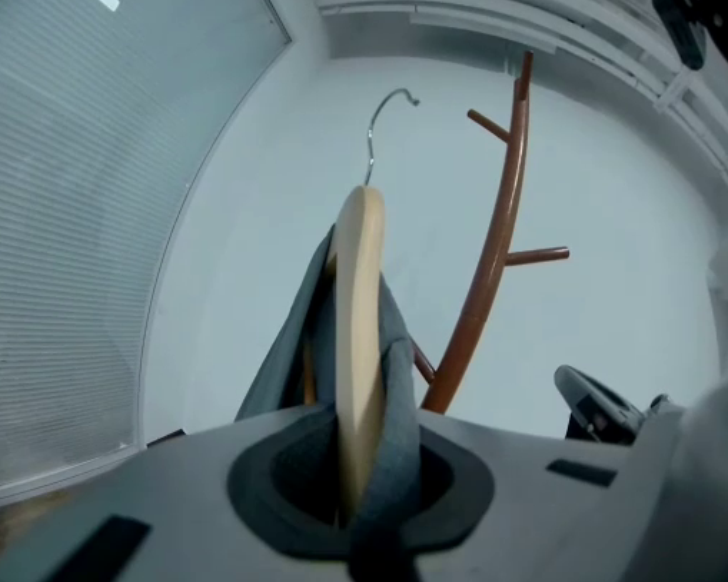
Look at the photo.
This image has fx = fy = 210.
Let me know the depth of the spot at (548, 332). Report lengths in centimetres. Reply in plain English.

Somewhere near 58.7 cm.

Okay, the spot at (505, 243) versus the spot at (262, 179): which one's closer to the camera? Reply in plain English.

The spot at (505, 243) is the nearer one.

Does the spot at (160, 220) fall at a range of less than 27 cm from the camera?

no

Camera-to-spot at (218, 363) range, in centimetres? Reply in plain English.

76.0 cm, roughly.

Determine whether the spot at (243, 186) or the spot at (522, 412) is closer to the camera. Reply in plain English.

the spot at (522, 412)

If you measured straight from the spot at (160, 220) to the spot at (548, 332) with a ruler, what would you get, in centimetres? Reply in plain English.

132.6 cm or so.

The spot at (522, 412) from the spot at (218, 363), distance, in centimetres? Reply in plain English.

~116.5 cm

